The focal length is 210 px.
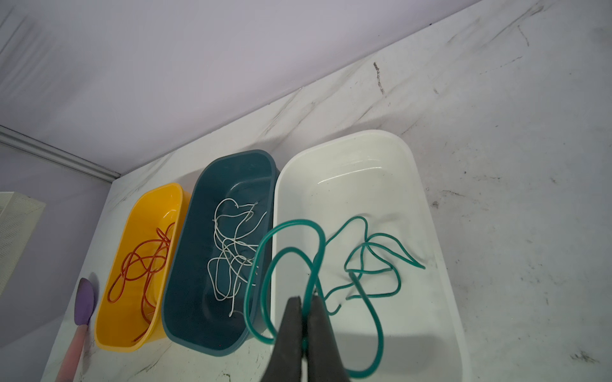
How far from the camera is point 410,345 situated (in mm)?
208

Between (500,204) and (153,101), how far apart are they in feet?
2.07

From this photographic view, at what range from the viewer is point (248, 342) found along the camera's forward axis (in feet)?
0.94

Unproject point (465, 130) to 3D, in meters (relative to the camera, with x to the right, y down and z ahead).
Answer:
(0.198, -0.062, 0.261)

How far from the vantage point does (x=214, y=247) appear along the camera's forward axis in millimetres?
370

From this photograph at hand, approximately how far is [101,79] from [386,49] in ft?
1.81

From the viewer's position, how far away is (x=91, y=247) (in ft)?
1.96

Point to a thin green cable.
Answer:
[287,224]

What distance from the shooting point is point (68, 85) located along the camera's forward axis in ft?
1.44

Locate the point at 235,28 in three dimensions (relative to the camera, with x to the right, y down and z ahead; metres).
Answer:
(-0.112, -0.246, 0.360)

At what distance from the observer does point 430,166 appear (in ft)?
0.87

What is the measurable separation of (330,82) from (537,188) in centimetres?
31.6

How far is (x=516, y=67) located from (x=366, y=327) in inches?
13.31

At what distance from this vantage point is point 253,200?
1.227 feet

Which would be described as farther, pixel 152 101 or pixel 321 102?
pixel 152 101

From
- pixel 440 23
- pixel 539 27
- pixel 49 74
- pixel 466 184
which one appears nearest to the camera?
pixel 466 184

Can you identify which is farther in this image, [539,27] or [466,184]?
[539,27]

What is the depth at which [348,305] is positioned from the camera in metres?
0.25
